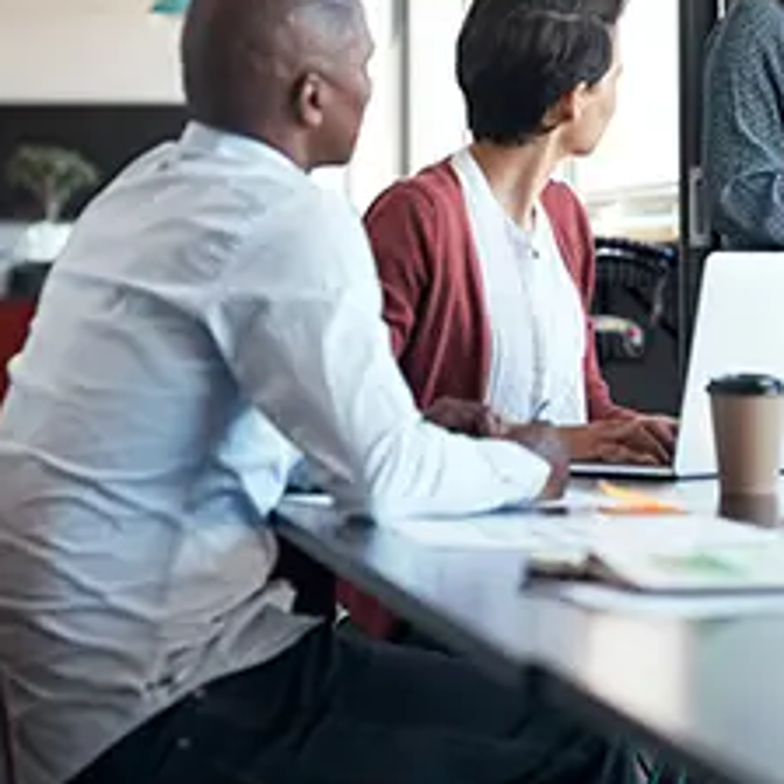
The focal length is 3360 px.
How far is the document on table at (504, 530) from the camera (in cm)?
301.6
